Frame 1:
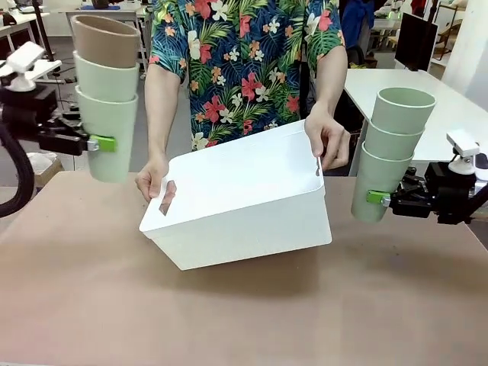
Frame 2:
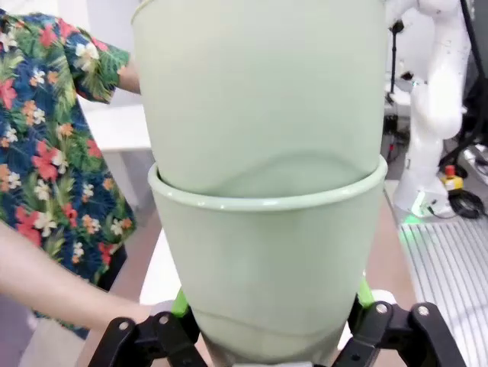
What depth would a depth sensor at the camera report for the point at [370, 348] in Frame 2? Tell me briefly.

The camera is 7 cm from the point at [370, 348] in Frame 2.

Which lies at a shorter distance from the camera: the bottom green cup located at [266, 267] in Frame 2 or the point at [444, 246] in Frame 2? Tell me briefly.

The bottom green cup located at [266, 267] in Frame 2, it seems.

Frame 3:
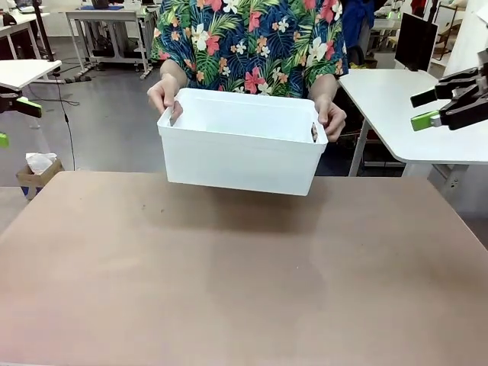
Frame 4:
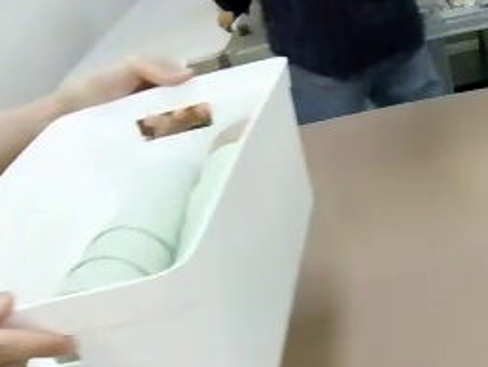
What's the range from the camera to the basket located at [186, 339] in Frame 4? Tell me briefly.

37 cm or so.

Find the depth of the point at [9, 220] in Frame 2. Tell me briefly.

37 cm.

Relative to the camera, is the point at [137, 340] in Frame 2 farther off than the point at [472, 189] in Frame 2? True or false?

False

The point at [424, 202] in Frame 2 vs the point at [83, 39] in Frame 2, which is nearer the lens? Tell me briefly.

That's the point at [83, 39] in Frame 2.

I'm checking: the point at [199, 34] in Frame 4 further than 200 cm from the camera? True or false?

True

